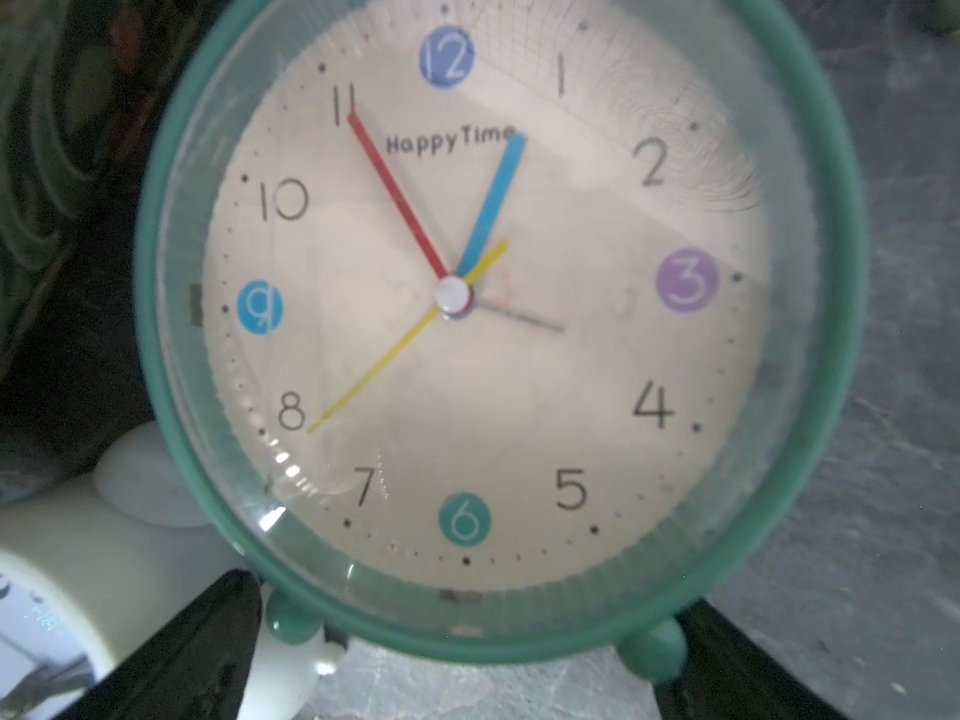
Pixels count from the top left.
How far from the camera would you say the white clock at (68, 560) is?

84 millimeters

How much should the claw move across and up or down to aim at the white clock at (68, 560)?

Left by 80 millimeters, then up by 15 millimeters

